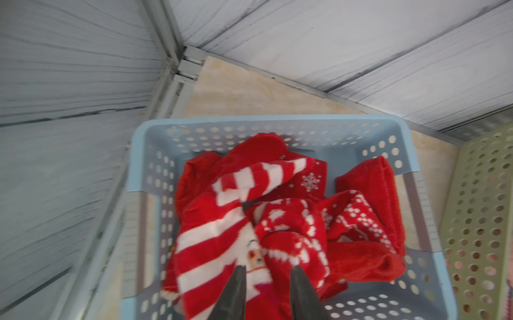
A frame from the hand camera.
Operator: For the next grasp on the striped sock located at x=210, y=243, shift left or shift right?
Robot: left
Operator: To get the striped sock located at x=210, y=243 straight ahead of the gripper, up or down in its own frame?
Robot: down
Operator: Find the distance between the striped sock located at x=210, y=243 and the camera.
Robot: 16.9 cm
